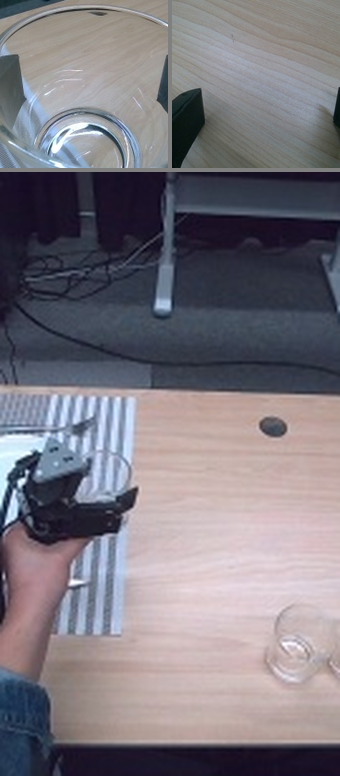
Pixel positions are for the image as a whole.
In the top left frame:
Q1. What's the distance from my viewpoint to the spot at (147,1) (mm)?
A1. around 520mm

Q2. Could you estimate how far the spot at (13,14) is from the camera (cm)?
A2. around 164.3cm

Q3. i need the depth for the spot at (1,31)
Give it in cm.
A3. around 38.4cm

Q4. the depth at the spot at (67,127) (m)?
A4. around 0.158m

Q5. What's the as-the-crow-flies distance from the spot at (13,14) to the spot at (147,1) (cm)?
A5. around 140.6cm

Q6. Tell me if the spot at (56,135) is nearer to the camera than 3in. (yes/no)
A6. no

